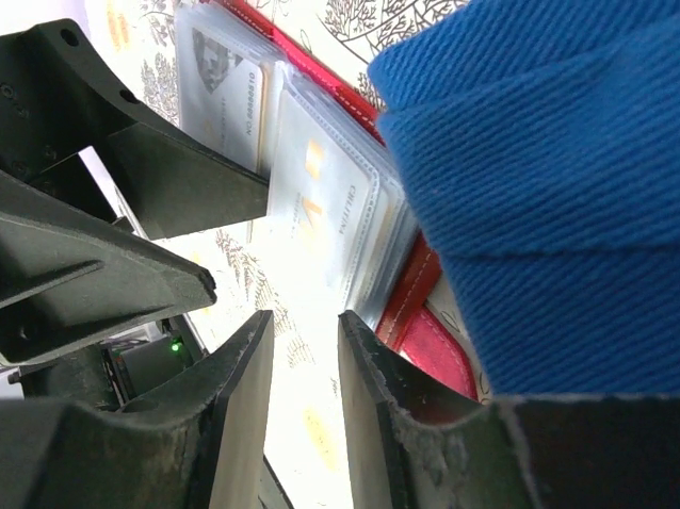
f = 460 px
Along the gripper's pointing direction, the pale VIP credit card near <222, 80> lies ahead of the fingertips by 9 centimeters.
The left-right offset of the pale VIP credit card near <222, 80> with respect to the end effector is 3 centimeters left.
Relative to the end effector, the blue cloth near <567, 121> falls on the right.
